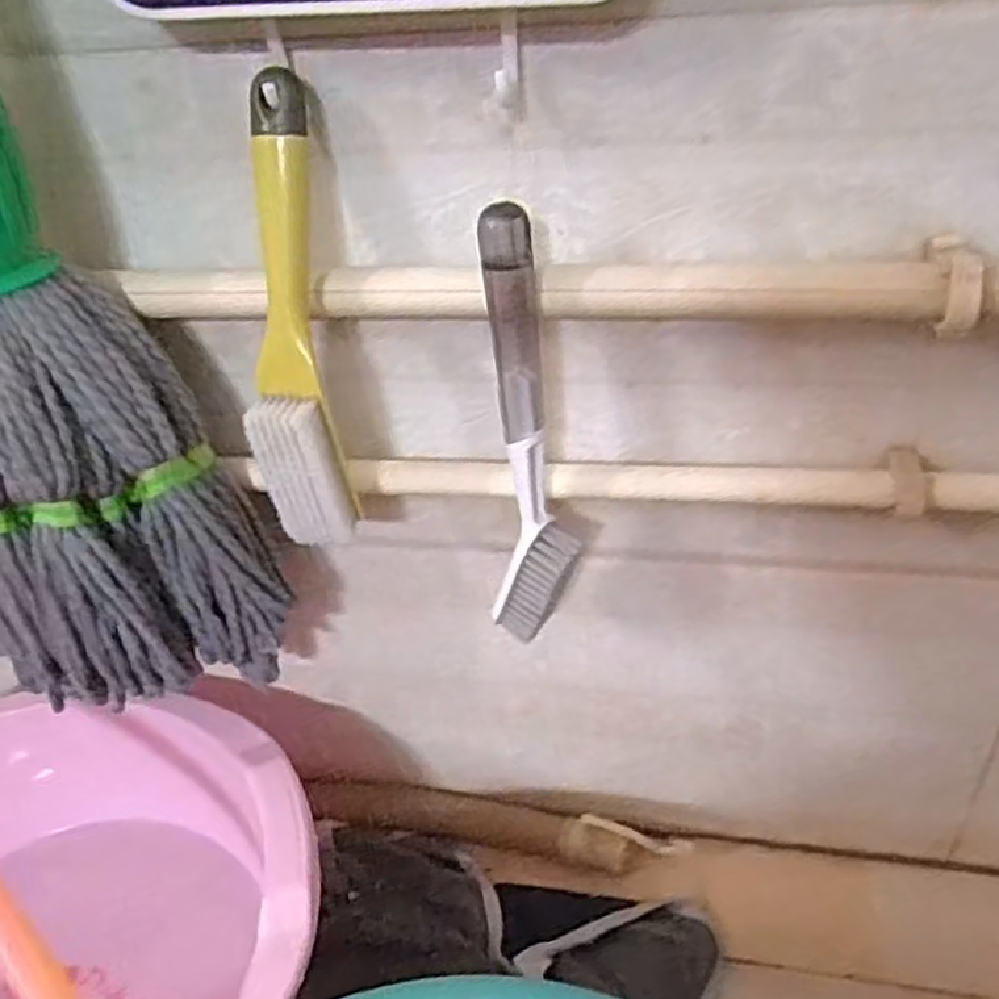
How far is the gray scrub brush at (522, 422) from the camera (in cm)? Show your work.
Edge pixels: (513, 201), (531, 639)
Real size across the view ~ 22.0 cm
Size in the image = sqrt((531 - 513)**2 + (639 - 201)**2) = 438 px
Focal length ~ 900 px
Distance = focal length * real size / size in the image = 900 * 22.0 / 438 = 45.2 cm
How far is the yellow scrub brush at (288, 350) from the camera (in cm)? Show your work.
Edge pixels: (254, 75), (316, 545)
Real size across the view ~ 23.0 cm
Size in the image = sqrt((316 - 254)**2 + (545 - 75)**2) = 474 px
Distance = focal length * real size / size in the image = 900 * 23.0 / 474 = 43.7 cm
